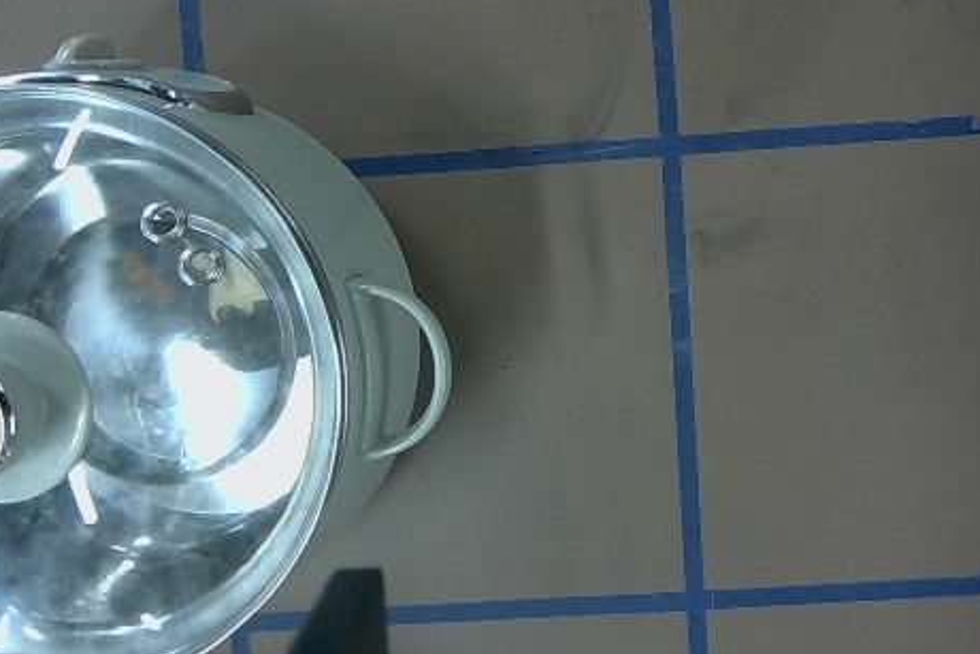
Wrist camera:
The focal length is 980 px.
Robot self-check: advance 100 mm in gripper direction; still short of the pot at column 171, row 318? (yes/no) yes
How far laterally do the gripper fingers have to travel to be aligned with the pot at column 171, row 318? left by 220 mm
